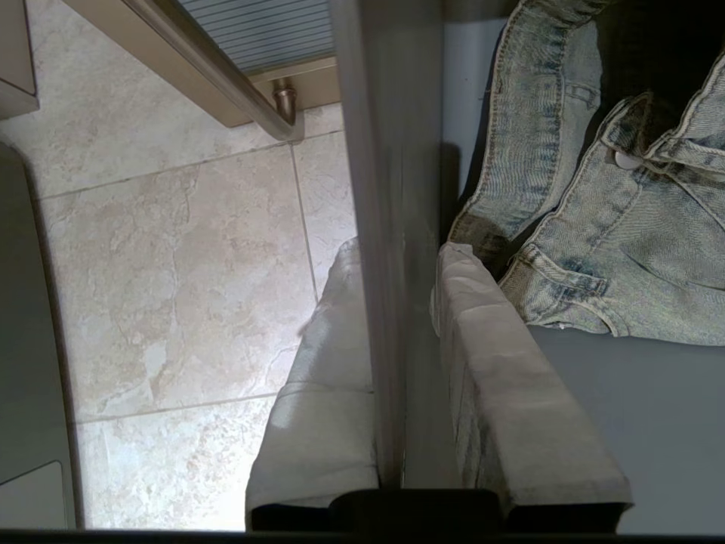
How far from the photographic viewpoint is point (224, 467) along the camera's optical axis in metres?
0.711

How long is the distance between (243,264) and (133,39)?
0.335 metres

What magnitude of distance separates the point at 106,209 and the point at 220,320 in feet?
0.855

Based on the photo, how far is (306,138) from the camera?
0.723 m

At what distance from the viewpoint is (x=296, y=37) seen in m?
0.521

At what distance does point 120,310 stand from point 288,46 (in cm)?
47.6

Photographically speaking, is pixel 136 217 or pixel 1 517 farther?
pixel 136 217

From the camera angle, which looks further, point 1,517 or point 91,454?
point 91,454

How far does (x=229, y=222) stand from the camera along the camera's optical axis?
2.392 feet

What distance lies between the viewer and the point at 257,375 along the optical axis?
0.708 m

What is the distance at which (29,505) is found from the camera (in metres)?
0.641

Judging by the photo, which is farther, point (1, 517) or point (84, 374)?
point (84, 374)

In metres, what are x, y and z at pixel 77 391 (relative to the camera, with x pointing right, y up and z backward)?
(-0.445, -0.185, -0.758)

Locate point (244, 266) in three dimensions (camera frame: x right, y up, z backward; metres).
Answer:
(-0.174, 0.009, -0.721)

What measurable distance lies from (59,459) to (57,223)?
36.0 centimetres

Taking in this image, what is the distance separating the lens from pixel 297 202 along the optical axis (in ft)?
2.339

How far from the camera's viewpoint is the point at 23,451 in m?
0.648

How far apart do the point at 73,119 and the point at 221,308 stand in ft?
1.295

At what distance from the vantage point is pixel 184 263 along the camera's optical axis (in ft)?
2.422

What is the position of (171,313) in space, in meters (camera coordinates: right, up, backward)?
(-0.288, -0.063, -0.738)

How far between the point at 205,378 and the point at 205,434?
0.081 m
